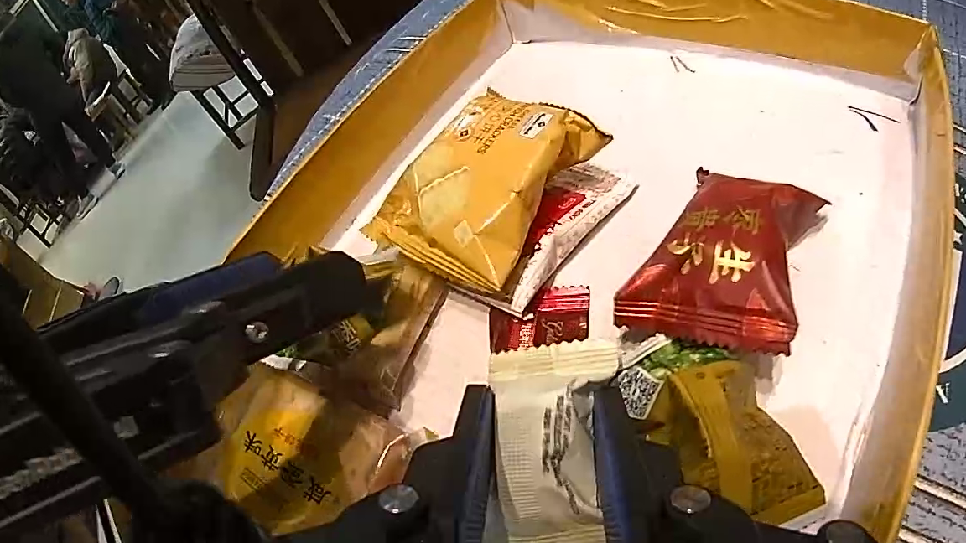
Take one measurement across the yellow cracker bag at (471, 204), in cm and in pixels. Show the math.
Physical size ≈ 6.9 cm
Edge pixels: (428, 271), (538, 102)
Apparent size = √((538 - 428)² + (271 - 102)²) = 202 px
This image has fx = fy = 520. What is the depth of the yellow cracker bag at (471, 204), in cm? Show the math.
Depth = focal length × physical size / apparent size = 520 × 6.9 / 202 = 17.8 cm
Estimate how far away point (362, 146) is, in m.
0.22
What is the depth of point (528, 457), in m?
0.11
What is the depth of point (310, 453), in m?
0.14
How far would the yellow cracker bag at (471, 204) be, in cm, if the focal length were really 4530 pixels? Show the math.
Depth = focal length × physical size / apparent size = 4530 × 6.9 / 202 = 154.7 cm
